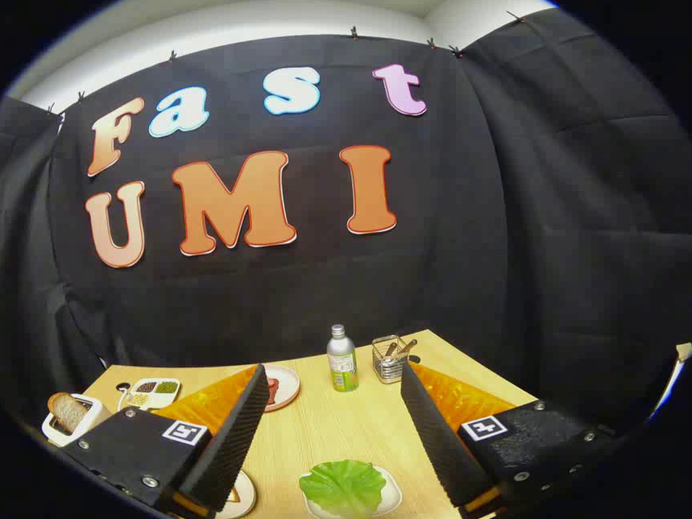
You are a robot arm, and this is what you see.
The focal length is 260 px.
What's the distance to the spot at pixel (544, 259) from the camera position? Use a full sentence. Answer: The image puts the spot at pixel (544, 259) at a depth of 64.5 centimetres.
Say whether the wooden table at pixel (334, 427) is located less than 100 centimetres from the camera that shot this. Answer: Yes
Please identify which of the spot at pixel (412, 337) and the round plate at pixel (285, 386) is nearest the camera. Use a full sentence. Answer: Measured from the camera, the closer of the spot at pixel (412, 337) and the round plate at pixel (285, 386) is the round plate at pixel (285, 386).
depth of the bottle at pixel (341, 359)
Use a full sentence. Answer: The bottle at pixel (341, 359) is at a depth of 50.4 centimetres.
